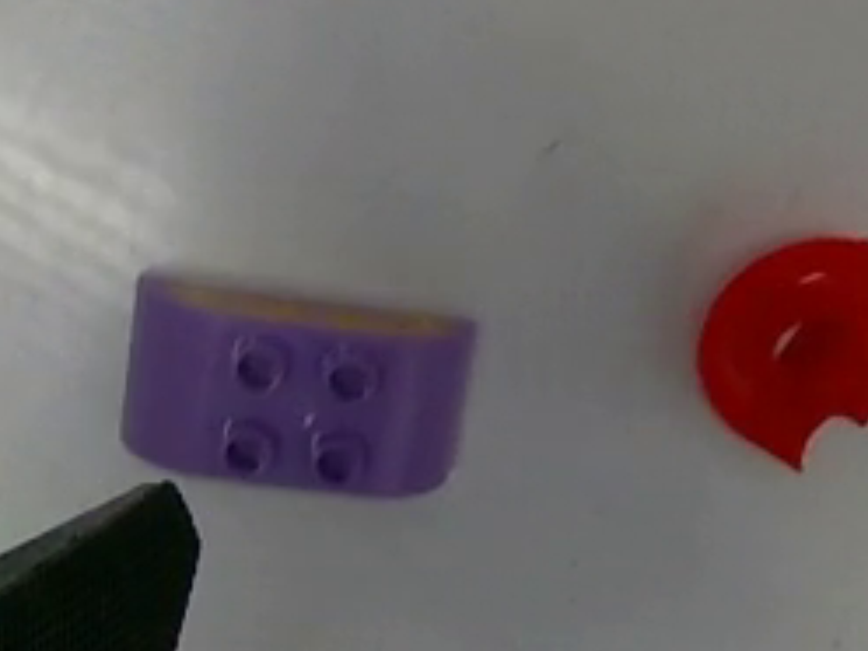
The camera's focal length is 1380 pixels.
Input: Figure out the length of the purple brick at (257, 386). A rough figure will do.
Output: 61 mm
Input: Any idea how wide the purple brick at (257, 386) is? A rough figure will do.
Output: 33 mm
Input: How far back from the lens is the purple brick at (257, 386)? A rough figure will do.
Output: 240 mm
